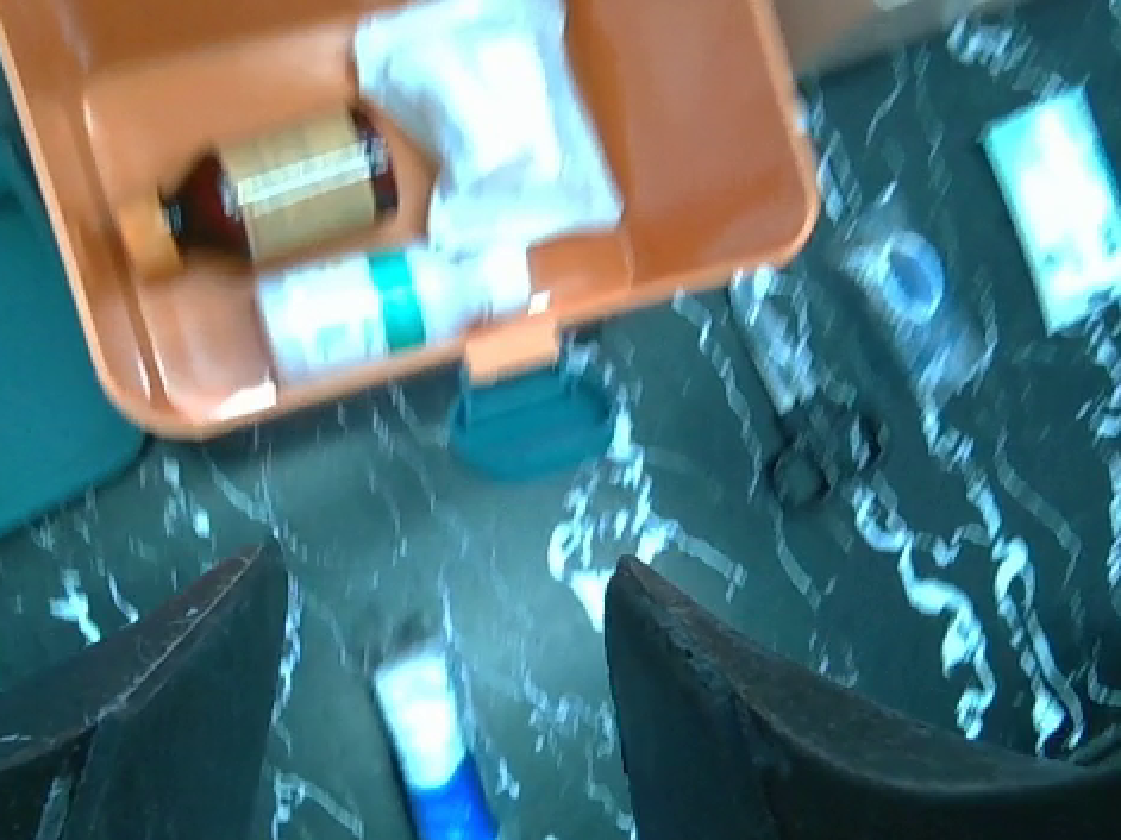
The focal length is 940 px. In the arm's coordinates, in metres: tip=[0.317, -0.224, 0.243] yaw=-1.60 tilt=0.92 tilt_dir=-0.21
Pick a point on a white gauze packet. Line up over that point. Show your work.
White gauze packet: at (465, 63)
Where the gripper would land: (314, 511)
Offset right in the image ~ 0.053 m
Offset up in the image ~ 0.174 m
Image right, in the arm's axes = (cos(yaw), sin(yaw)) = (cos(-1.60), sin(-1.60)) = (-0.029, -1.000)
Image up, in the arm's axes = (-sin(yaw), cos(yaw)) = (1.000, -0.029)
Move = offset right * image right + offset up * image up = 0.053 * (-0.029, -1.000) + 0.174 * (1.000, -0.029) = (0.172, -0.058) m
New position = tip + move = (0.317, -0.224) + (0.172, -0.058) = (0.489, -0.282) m
Length of the move = sqrt(0.172**2 + (-0.058)**2) = 0.182 m
Already lined up (within 0.02 m)? 0.182 >= 0.02, so no
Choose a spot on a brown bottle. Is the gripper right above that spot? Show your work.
Brown bottle: at (296, 186)
Where the gripper would land: (314, 511)
Offset right in the image ~ -0.011 m
Offset up in the image ~ 0.117 m
Image right, in the arm's axes = (cos(yaw), sin(yaw)) = (cos(-1.60), sin(-1.60)) = (-0.029, -1.000)
Image up, in the arm's axes = (-sin(yaw), cos(yaw)) = (1.000, -0.029)
Move = offset right * image right + offset up * image up = -0.011 * (-0.029, -1.000) + 0.117 * (1.000, -0.029) = (0.117, 0.008) m
New position = tip + move = (0.317, -0.224) + (0.117, 0.008) = (0.434, -0.216) m
Length of the move = sqrt(0.117**2 + 0.008**2) = 0.117 m
Lined up (within 0.02 m)? 0.117 >= 0.02, so no
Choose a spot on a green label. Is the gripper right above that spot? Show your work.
Green label: at (386, 265)
Where the gripper would land: (314, 511)
Offset right in the image ~ 0.021 m
Offset up in the image ~ 0.091 m
Image right, in the arm's axes = (cos(yaw), sin(yaw)) = (cos(-1.60), sin(-1.60)) = (-0.029, -1.000)
Image up, in the arm's axes = (-sin(yaw), cos(yaw)) = (1.000, -0.029)
Move = offset right * image right + offset up * image up = 0.021 * (-0.029, -1.000) + 0.091 * (1.000, -0.029) = (0.090, -0.024) m
New position = tip + move = (0.317, -0.224) + (0.090, -0.024) = (0.407, -0.248) m
Length of the move = sqrt(0.090**2 + (-0.024)**2) = 0.093 m
Lined up (within 0.02 m)? 0.093 >= 0.02, so no
